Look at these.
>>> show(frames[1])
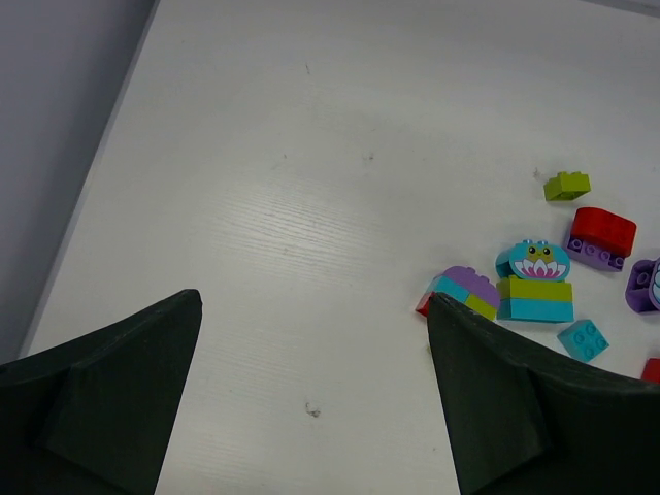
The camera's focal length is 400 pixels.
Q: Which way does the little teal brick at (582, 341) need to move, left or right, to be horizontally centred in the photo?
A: Left.
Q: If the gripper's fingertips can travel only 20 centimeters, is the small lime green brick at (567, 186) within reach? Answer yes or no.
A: No.
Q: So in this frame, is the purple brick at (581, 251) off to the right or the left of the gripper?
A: Right.
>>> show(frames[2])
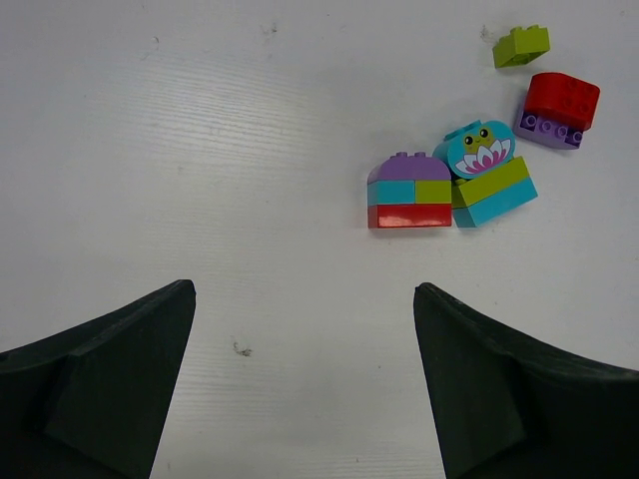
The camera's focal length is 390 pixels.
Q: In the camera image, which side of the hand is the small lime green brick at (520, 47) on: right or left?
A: Right.
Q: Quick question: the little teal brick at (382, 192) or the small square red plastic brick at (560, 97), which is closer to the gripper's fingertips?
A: The little teal brick.
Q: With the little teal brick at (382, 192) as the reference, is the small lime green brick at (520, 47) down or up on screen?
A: Up.
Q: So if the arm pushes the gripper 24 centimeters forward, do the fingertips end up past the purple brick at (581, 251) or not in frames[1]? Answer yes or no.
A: Yes.
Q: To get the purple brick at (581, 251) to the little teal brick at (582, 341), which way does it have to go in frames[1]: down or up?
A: Down.
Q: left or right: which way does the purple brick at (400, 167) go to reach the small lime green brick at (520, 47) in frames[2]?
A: Right.
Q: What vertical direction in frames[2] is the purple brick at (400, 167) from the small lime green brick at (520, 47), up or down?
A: Down.
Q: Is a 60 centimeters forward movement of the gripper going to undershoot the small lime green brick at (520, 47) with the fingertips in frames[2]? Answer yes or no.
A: No.
